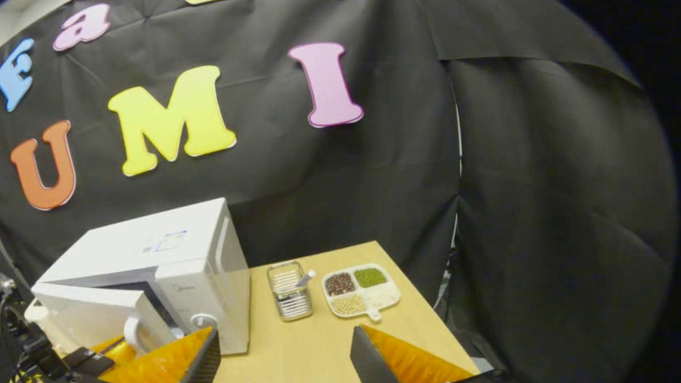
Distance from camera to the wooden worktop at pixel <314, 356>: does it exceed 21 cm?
yes

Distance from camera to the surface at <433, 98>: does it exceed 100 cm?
no

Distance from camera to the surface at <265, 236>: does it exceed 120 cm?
no

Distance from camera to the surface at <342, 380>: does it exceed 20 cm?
yes

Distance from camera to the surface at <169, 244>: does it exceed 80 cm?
no

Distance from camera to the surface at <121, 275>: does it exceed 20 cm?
yes

